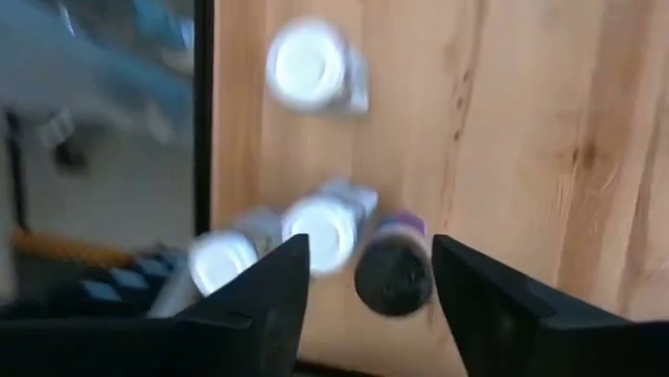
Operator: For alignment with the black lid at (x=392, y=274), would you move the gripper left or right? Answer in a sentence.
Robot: For alignment with the black lid at (x=392, y=274), the direction of travel is right.
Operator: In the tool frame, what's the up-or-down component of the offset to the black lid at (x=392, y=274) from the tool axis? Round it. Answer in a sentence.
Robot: Viewed through the wrist-mounted camera, the black lid at (x=392, y=274) is displaced vertically from the gripper's boresight by 6cm down.
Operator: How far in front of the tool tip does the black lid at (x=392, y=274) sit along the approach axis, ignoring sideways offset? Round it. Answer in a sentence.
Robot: Measured along the approach axis, the fingertips are short of the black lid at (x=392, y=274) by 7cm.
